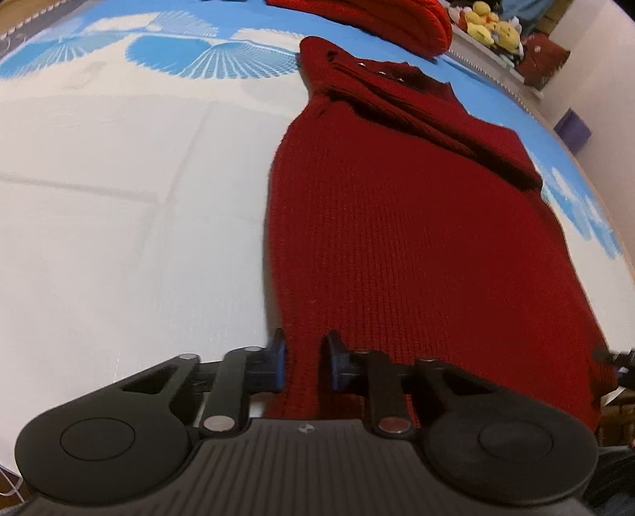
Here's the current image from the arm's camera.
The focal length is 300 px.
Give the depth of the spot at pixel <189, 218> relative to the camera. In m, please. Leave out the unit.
0.192
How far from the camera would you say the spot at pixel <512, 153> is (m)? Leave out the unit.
0.407
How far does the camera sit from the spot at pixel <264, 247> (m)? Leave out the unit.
0.202
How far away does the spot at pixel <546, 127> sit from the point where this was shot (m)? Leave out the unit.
1.118
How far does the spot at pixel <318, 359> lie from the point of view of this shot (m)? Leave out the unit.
0.150
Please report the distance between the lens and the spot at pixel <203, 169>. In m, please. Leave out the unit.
0.219
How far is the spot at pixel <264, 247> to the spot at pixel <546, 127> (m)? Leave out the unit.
1.698
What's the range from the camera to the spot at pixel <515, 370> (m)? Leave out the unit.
0.188
